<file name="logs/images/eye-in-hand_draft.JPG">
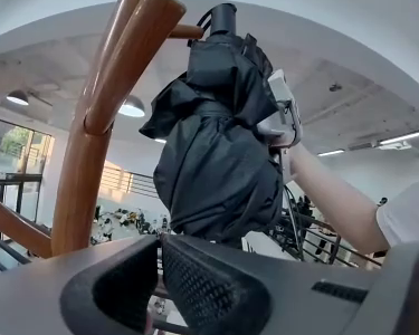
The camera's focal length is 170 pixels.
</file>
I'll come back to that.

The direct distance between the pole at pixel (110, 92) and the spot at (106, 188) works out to 22.0 feet.
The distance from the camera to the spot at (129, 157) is 18.4 feet.
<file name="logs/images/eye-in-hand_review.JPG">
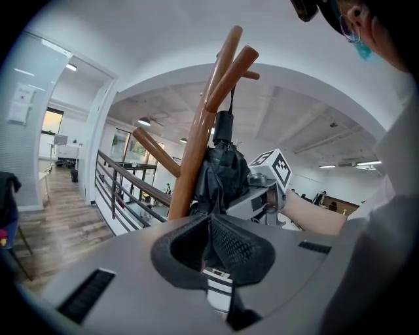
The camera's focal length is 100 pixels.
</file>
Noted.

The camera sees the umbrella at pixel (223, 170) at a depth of 0.4 feet.
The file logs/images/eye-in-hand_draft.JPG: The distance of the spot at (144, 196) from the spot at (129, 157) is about 5.1 feet.
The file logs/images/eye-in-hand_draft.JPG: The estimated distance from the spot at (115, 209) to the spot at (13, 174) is 12.7 feet.
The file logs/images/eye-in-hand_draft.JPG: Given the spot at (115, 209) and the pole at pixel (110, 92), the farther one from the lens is the spot at (115, 209).
